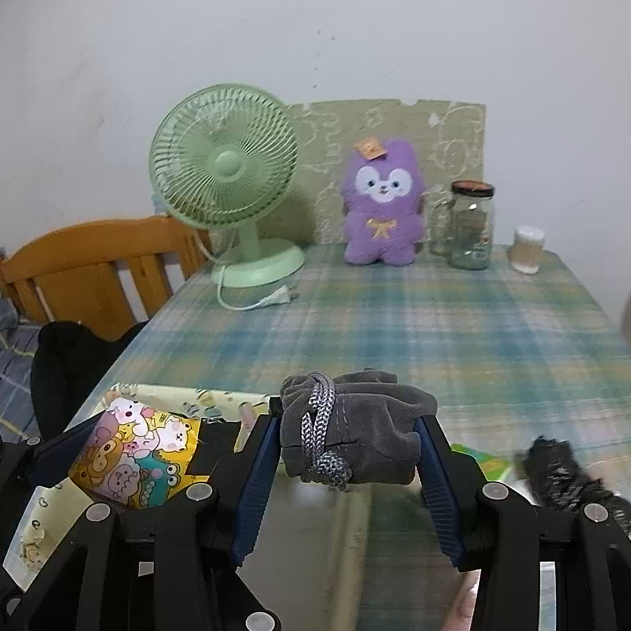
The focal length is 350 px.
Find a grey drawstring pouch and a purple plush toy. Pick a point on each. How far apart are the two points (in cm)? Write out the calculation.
Grey drawstring pouch: pixel (355, 432), depth ≈ 11.0 cm
Purple plush toy: pixel (383, 206), depth ≈ 53.7 cm
Difference in the image plane ≈ 24.6 cm
Depth difference = 53.7 - 11.0 = 42.7 cm
Distance = √(difference in the image plane² + depth difference²) = √(24.6² + 42.7²) = 49.3 cm
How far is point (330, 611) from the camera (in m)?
0.17
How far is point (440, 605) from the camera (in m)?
0.18
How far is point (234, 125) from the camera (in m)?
0.39
